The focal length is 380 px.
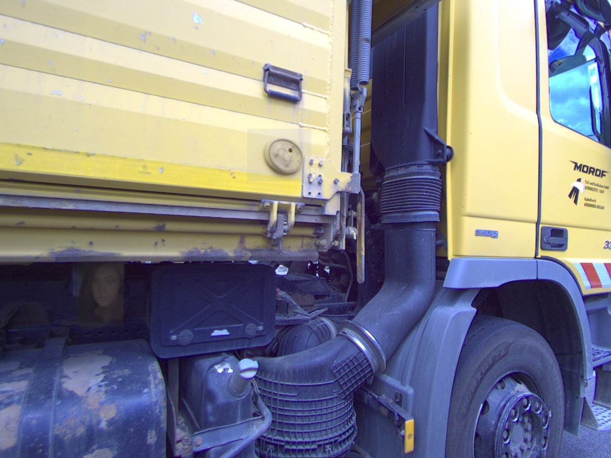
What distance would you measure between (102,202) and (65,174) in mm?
131

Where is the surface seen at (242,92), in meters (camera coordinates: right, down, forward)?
(-0.19, -0.40, 1.14)

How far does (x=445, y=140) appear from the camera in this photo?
1.62 meters

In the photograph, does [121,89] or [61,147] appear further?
[121,89]

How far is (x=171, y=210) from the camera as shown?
1.02 m

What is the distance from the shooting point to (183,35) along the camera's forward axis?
1025mm

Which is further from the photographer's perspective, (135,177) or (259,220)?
(135,177)

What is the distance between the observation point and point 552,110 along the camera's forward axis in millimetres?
1898

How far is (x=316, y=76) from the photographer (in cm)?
124

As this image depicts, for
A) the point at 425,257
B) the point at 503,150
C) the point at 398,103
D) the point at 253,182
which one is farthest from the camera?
the point at 425,257

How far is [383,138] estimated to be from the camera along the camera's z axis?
1778 mm

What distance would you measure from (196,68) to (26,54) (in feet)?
1.59

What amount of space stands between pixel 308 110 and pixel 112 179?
25.9 inches

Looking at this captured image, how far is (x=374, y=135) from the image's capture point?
1.84 meters

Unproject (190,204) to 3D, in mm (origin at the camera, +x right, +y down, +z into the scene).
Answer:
(-358, -72, 1186)

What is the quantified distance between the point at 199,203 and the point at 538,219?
152 centimetres

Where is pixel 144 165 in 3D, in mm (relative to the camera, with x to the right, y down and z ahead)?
(-537, -205, 1280)

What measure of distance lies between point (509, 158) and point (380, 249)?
0.67 m

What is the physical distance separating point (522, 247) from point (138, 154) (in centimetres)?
164

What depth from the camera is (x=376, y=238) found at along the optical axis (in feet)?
6.29

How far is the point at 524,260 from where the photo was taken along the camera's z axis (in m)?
1.75

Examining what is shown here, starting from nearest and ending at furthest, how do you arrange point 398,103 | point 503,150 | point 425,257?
point 503,150 → point 398,103 → point 425,257

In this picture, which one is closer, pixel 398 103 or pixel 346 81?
pixel 346 81
